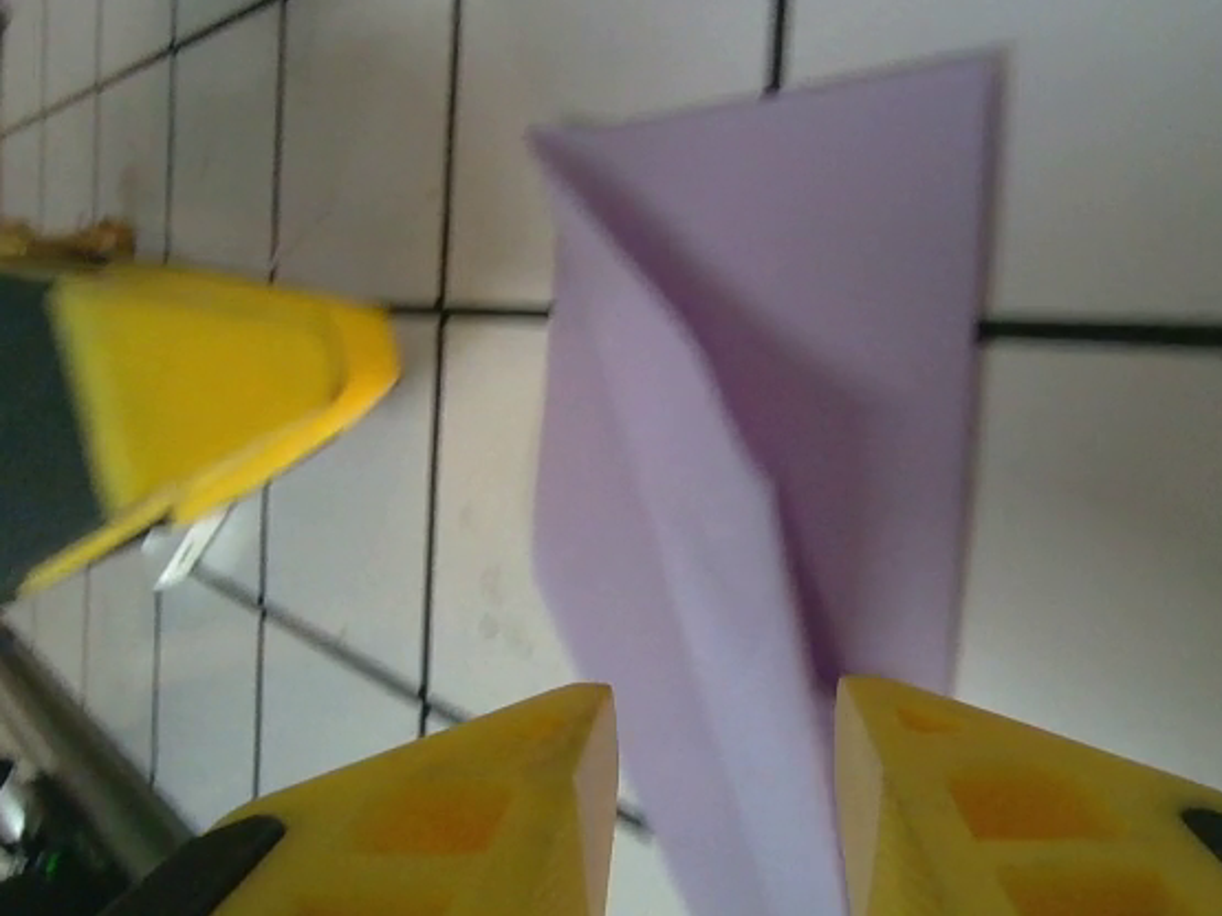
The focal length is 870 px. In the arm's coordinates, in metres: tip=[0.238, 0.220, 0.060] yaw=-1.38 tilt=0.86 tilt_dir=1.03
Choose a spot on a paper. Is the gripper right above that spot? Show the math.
Paper: at (760, 412)
Where the gripper would land: (939, 648)
Offset right in the picture ~ -0.030 m
Offset up in the picture ~ 0.037 m
Picture right, in the arm's axes = (cos(yaw), sin(yaw)) = (cos(-1.38), sin(-1.38)) = (0.190, -0.982)
Picture up, in the arm's axes = (-sin(yaw), cos(yaw)) = (0.982, 0.190)
Move = offset right * picture right + offset up * picture up = -0.030 * (0.190, -0.982) + 0.037 * (0.982, 0.190) = (0.031, 0.036) m
Goal = tip + move = (0.238, 0.220) + (0.031, 0.036) = (0.269, 0.256) m
Length of the move = sqrt(0.031**2 + 0.036**2) = 0.048 m
Lined up (within 0.02 m)? 0.048 >= 0.02, so no
